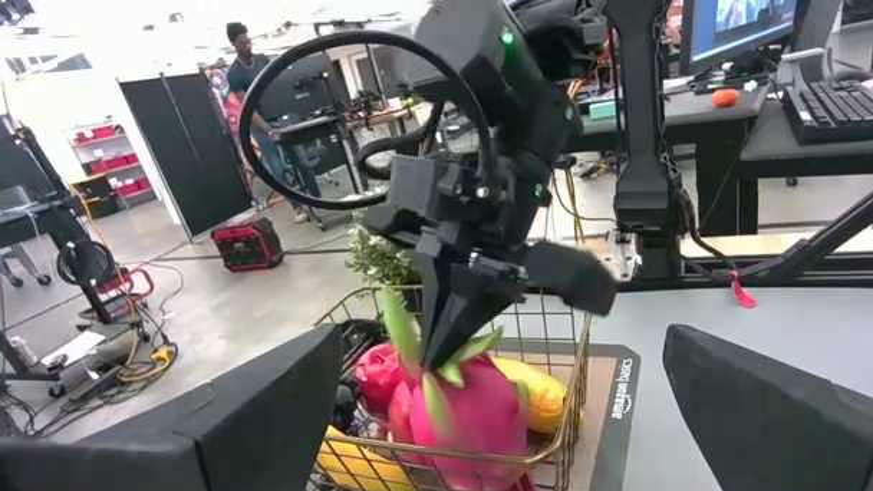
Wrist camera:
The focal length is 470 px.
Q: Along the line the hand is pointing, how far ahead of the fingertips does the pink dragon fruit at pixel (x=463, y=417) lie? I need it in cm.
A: It's 16.8 cm.
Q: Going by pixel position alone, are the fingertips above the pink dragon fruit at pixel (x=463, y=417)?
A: Yes.
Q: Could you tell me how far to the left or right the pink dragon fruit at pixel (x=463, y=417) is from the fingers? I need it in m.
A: 0.011 m left.
